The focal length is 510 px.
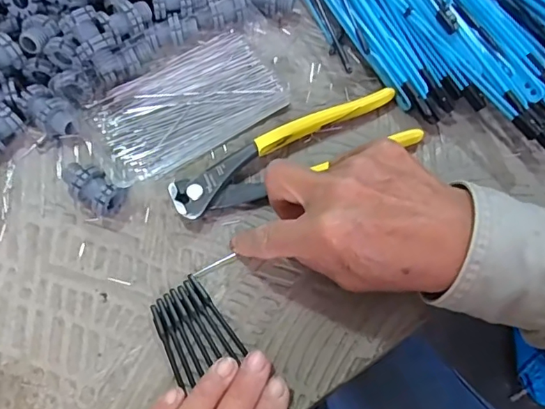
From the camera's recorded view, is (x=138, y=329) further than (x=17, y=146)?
No

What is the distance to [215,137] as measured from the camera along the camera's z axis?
0.345 m

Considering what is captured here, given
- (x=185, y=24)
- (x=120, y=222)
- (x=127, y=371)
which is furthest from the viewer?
(x=185, y=24)

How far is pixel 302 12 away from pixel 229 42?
0.221 ft

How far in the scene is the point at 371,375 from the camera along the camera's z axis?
0.481 metres

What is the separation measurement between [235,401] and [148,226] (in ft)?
0.390

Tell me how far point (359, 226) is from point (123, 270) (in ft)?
0.489

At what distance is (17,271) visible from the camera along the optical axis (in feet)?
1.006

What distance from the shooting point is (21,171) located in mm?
334

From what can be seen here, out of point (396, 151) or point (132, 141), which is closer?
point (396, 151)

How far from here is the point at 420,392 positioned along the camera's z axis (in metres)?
0.467

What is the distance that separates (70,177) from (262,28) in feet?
0.586

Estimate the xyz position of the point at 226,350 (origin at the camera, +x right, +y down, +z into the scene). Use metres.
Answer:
(-0.026, 0.081, 0.286)

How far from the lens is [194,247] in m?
0.313

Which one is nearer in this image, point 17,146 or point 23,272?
point 23,272

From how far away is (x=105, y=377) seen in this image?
28.2cm

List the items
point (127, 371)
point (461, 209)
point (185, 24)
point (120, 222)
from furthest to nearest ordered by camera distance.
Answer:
point (185, 24), point (120, 222), point (127, 371), point (461, 209)

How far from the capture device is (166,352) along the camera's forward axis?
0.937 feet

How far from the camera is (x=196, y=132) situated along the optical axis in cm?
34.5

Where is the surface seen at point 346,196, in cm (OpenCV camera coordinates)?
(3.6, -0.4, 24.6)

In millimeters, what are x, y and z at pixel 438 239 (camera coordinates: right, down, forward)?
(80, 17, 243)

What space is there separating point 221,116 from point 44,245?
0.457 feet

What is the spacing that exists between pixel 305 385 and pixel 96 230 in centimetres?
15.6
